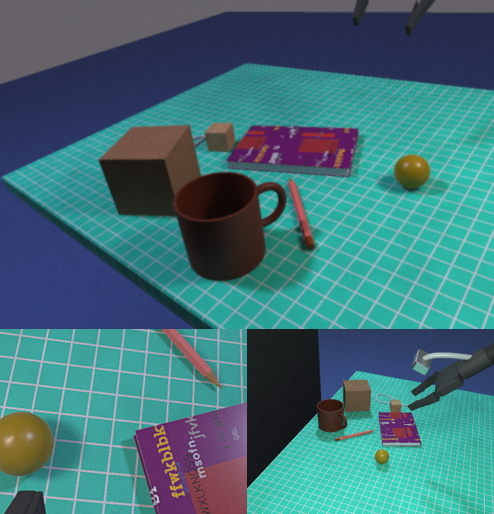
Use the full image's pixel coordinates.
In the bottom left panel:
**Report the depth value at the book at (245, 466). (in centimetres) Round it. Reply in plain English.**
The camera sees the book at (245, 466) at a depth of 29 centimetres.

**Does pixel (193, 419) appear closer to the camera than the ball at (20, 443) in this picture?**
No

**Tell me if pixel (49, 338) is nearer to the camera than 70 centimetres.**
Yes

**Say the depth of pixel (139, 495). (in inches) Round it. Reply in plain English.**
Pixel (139, 495) has a depth from the camera of 12 inches.

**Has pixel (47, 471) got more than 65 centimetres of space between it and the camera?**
No

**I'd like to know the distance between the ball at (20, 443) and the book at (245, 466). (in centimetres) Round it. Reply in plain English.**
The Euclidean distance from the ball at (20, 443) to the book at (245, 466) measures 16 centimetres.

